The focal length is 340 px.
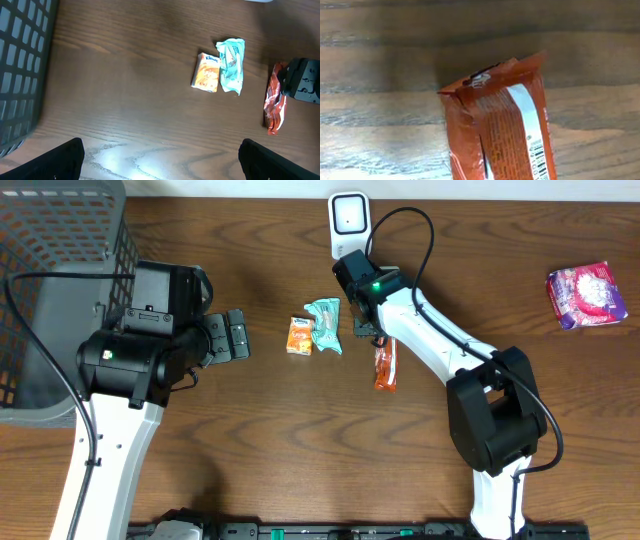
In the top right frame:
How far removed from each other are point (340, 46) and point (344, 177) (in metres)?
0.052

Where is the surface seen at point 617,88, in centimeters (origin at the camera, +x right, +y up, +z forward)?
(6.4, 0.1, 15.2)

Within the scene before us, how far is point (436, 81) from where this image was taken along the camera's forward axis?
5.55 inches

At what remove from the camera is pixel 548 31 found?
0.146m

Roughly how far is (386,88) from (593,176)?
10.1cm

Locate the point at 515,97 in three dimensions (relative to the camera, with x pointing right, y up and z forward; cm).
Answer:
(1.3, -0.3, 12.2)

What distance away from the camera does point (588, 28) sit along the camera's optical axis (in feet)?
0.486

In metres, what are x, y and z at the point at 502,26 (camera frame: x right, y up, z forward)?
(0.010, 0.027, 0.143)

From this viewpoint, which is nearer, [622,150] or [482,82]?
[482,82]

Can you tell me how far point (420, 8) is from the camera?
0.138m

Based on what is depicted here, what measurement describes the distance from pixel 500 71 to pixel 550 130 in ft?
0.137

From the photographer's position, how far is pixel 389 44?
138mm

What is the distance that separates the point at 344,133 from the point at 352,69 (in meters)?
0.026

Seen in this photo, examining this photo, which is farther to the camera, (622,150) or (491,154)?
(622,150)

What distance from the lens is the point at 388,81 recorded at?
139 millimetres

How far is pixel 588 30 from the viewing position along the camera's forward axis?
0.148 m

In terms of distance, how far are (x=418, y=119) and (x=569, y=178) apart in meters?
0.074

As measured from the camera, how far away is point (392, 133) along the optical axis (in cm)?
14.0

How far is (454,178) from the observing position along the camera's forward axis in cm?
12.7

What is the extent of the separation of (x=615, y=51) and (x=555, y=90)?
0.034 m

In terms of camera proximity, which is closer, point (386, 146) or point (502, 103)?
point (502, 103)
